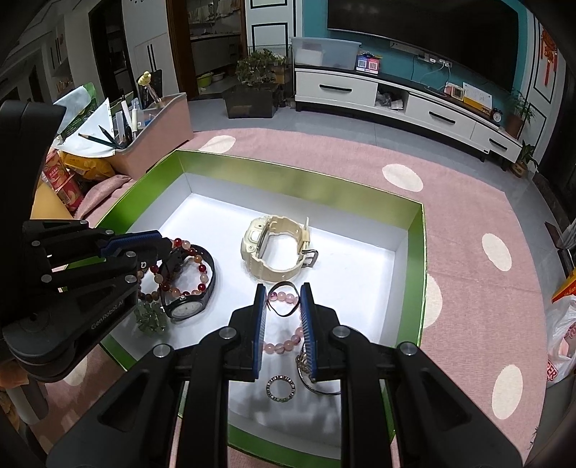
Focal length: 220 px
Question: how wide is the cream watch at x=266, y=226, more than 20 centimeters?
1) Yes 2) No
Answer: 2)

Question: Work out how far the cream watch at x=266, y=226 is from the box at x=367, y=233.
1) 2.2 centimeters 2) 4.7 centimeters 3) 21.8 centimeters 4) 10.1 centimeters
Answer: 4)

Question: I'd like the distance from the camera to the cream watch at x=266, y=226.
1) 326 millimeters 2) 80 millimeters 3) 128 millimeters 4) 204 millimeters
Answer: 4)

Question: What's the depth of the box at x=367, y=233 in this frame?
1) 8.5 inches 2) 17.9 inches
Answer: 1)

